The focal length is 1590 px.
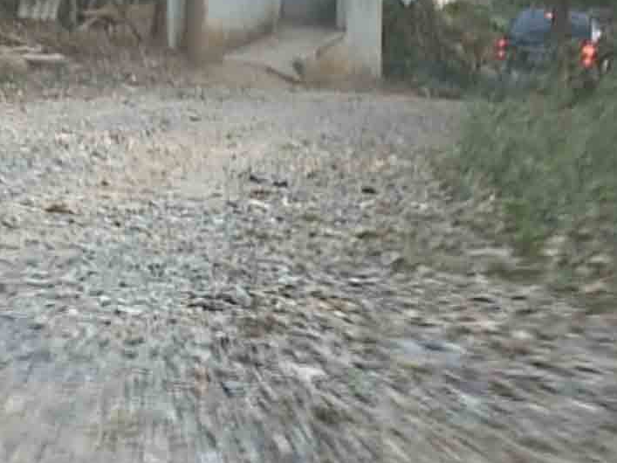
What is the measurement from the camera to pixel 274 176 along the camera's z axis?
37.1ft

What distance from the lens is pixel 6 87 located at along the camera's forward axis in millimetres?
18625

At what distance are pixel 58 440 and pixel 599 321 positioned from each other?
258 cm

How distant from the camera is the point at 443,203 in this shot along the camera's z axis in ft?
31.7

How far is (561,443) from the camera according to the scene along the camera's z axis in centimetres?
411

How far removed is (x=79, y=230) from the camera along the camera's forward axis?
26.7ft

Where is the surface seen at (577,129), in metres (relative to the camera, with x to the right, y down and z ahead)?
(1.80, -0.68, 10.74)

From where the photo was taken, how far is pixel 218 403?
178 inches

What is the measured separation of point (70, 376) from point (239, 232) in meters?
3.67

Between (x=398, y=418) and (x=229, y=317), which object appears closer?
(x=398, y=418)

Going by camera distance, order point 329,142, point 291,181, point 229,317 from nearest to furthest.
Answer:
point 229,317, point 291,181, point 329,142

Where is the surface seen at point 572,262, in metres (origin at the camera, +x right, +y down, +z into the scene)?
(1.17, 0.14, 7.14)

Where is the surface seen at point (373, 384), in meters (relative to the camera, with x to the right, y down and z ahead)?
(0.19, 0.46, 4.81)

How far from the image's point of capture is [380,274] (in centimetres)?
708

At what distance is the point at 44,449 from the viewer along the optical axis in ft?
12.8

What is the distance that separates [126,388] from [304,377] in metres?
0.57

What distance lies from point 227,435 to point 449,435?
0.58 m

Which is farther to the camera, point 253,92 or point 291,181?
point 253,92

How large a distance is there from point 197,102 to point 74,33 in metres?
4.63

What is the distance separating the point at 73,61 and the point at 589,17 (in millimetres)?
12408

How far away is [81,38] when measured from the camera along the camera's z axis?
22504 mm

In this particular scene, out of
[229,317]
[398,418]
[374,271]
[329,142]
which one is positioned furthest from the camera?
[329,142]

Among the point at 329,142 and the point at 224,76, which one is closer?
the point at 329,142
